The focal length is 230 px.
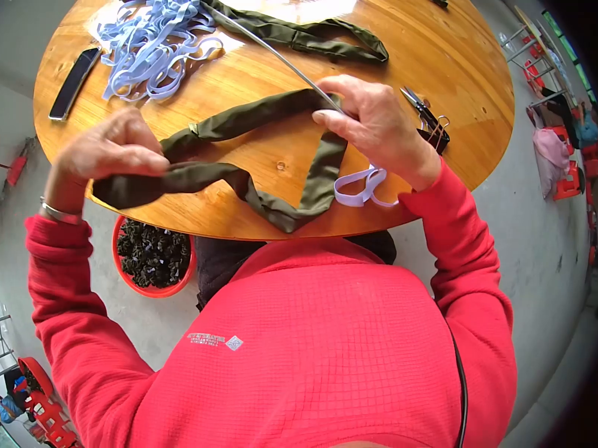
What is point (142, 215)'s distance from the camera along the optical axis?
24.5 cm

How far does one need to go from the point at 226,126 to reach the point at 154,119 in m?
0.12

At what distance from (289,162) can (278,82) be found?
0.11 metres

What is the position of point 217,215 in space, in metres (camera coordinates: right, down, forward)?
(-0.095, -0.010, 0.257)

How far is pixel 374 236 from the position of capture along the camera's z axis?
509 mm

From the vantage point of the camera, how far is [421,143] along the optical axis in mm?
180

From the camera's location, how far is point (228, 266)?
1.438 feet

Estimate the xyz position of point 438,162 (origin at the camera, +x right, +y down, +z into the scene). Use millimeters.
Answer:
(138, -58, 188)

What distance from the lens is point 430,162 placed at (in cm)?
18.1

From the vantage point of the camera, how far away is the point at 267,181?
26.1cm

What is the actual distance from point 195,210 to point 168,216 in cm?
3.7

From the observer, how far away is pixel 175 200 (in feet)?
0.82

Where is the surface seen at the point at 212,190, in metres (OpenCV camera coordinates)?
(-0.101, -0.039, 0.256)

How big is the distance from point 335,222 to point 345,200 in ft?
0.11

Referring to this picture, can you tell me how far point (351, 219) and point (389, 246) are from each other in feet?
1.00

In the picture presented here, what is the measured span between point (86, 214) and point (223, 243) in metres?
1.09

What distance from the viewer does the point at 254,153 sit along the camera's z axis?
0.26 metres

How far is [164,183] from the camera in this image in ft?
0.55
